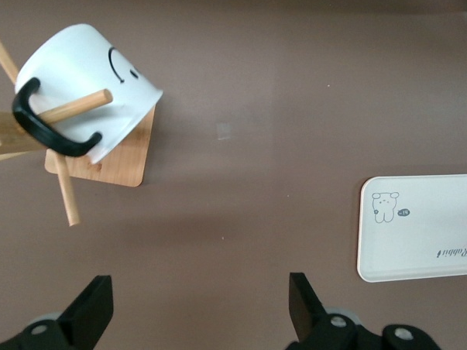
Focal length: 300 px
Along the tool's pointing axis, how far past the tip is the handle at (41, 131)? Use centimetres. 4.1
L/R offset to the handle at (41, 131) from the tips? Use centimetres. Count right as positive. -11.0
